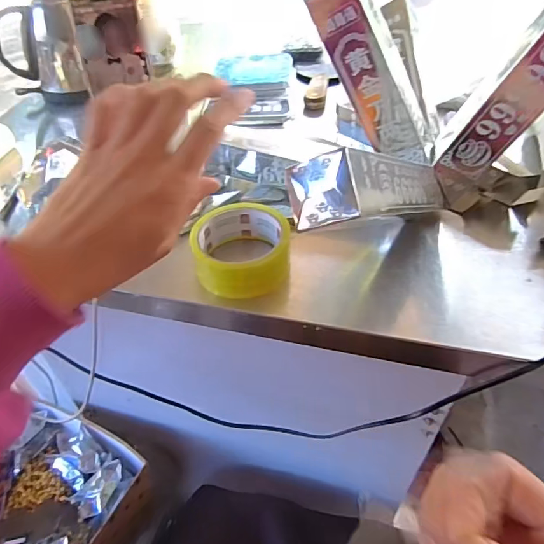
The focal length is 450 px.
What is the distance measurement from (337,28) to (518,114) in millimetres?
161

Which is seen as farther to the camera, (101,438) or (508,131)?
(101,438)

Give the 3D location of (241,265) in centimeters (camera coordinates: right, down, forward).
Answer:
(-2.8, -0.6, 37.9)

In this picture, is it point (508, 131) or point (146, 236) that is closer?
point (146, 236)

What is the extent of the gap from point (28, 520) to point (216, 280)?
469mm

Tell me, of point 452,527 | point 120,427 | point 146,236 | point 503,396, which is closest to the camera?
point 452,527

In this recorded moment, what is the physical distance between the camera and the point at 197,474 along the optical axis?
80.8 cm

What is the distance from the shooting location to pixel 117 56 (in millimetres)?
475

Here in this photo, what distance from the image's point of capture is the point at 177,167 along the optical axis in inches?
9.49

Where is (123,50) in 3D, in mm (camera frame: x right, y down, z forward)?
(-166, -246, 475)

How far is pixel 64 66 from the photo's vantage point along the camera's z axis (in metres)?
0.652

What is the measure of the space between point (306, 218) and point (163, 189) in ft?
0.289

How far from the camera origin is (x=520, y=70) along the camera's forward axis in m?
0.351

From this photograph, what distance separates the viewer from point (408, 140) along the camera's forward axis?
0.409 meters

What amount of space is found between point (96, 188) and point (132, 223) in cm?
3.1

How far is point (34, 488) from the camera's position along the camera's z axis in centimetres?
61.0

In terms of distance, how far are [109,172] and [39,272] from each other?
0.067 m

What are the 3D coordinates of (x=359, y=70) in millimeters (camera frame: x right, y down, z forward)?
(72, -172, 380)

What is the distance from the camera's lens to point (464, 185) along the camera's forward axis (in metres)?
0.425

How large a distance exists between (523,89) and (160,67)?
0.540m

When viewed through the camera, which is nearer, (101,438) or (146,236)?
(146,236)

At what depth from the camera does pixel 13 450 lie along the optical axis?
2.026ft

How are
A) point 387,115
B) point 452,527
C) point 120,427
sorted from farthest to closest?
point 120,427 > point 387,115 > point 452,527
